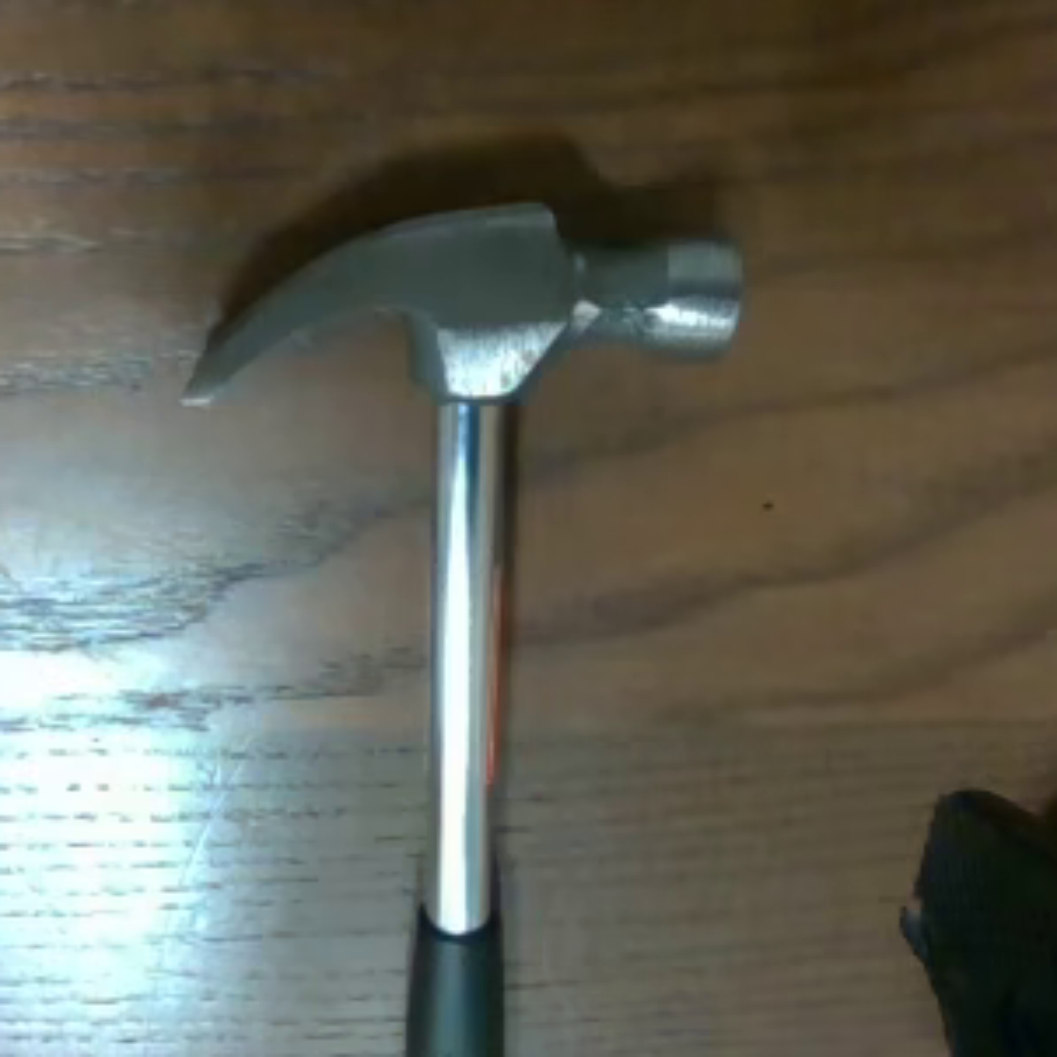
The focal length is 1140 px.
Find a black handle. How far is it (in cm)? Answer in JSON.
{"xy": [456, 1006], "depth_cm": 17.0}
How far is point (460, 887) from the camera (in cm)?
16.7
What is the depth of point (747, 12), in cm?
13.7
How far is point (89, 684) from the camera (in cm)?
16.5
